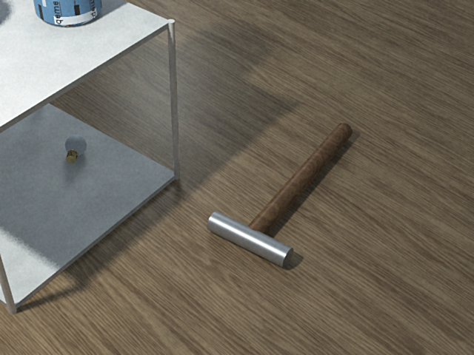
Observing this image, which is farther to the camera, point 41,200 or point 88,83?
point 88,83

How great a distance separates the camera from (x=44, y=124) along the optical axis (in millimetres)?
1069

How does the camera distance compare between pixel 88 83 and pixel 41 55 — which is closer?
pixel 41 55

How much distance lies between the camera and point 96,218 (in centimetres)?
93.3

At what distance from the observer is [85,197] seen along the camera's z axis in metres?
0.960

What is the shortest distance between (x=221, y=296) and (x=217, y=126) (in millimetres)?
316

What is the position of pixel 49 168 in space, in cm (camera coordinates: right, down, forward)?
(-25.5, -1.3, 100.0)

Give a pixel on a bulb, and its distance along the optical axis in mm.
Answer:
(75,147), 998 mm

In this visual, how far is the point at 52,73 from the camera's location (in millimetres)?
757

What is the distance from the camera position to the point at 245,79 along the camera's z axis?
3.866 feet

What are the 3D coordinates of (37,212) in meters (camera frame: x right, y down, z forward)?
(-0.255, 0.045, 0.938)

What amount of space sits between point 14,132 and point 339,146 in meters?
0.466

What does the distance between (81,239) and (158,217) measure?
0.104 m

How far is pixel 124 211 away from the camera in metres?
0.943

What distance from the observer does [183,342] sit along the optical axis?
2.653 feet

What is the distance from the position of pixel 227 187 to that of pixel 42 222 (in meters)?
0.245

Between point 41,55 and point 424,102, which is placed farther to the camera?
point 424,102

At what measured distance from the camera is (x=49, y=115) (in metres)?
1.085
